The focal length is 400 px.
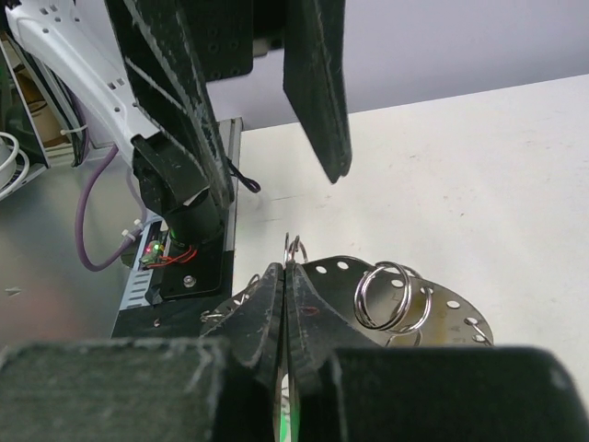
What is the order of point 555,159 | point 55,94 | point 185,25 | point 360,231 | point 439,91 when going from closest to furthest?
point 185,25 → point 360,231 → point 555,159 → point 55,94 → point 439,91

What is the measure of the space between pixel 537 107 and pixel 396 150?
240 millimetres

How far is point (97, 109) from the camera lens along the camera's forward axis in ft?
1.332

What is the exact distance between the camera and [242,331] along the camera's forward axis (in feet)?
0.269

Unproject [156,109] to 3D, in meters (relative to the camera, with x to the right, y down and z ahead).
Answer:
(-0.061, -0.050, 0.176)

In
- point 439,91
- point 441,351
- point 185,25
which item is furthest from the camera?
point 439,91

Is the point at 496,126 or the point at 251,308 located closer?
the point at 251,308

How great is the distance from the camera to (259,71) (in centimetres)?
68.5

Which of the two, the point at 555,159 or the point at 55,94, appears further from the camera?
the point at 55,94

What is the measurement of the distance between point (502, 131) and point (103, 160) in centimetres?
63.5

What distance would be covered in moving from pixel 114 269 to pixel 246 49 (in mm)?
378

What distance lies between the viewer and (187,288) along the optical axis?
17.05 inches

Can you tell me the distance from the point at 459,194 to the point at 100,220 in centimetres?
48.5

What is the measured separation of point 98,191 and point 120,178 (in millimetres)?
40

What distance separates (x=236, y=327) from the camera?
0.085m

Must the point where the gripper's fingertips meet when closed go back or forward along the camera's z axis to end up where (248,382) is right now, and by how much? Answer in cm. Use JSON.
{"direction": "back", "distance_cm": 10.7}

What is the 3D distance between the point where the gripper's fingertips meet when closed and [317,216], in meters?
0.350

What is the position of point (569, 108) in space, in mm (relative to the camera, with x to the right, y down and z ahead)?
(412, -169, 597)

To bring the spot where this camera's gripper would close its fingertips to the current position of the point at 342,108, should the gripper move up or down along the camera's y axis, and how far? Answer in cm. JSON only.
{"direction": "up", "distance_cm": 6.4}

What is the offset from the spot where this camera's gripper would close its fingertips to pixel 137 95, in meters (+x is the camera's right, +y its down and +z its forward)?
(-0.068, -0.076, 0.029)

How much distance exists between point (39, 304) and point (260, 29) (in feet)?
1.401

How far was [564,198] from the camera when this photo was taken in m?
0.458

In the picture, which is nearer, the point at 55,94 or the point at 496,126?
the point at 496,126

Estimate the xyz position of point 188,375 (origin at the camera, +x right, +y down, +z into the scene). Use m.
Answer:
(-0.008, 0.012, 0.031)

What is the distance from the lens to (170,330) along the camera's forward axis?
400 millimetres

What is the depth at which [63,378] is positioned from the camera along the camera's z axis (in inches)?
1.22

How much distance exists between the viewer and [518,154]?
0.532 m
